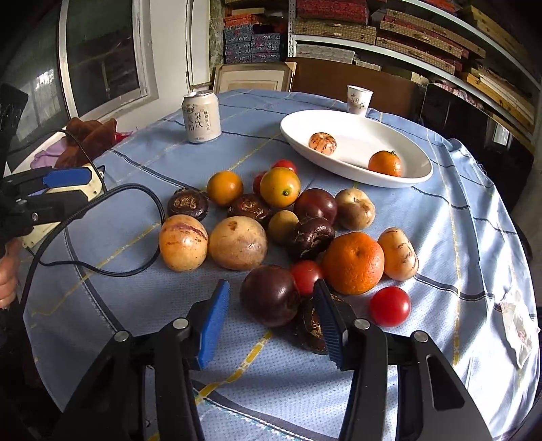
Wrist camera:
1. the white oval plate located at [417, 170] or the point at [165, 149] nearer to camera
the white oval plate located at [417, 170]
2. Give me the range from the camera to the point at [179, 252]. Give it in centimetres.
14 cm
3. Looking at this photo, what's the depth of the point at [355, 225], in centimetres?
18 cm
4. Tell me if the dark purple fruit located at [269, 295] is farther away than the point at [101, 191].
no
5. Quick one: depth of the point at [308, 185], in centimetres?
25 cm
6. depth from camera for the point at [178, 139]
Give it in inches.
14 in
